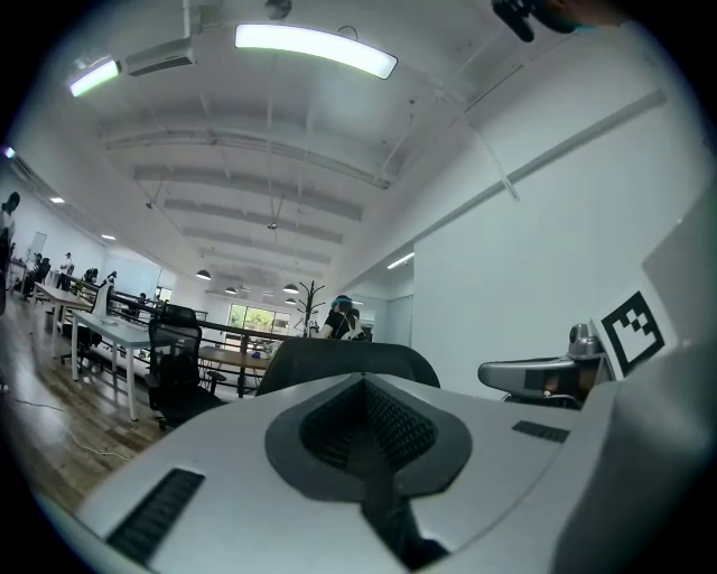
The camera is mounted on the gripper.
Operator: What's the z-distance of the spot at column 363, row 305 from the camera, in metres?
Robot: It's roughly 5.459 m from the lens.
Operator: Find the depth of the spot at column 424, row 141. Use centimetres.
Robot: 177.8 cm, roughly.
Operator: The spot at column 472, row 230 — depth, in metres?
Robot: Somewhere near 1.109 m.
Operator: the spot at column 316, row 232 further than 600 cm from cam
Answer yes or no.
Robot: No.
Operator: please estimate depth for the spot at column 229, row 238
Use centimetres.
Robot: About 453.8 cm.
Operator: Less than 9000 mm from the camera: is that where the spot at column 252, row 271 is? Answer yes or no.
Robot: Yes.
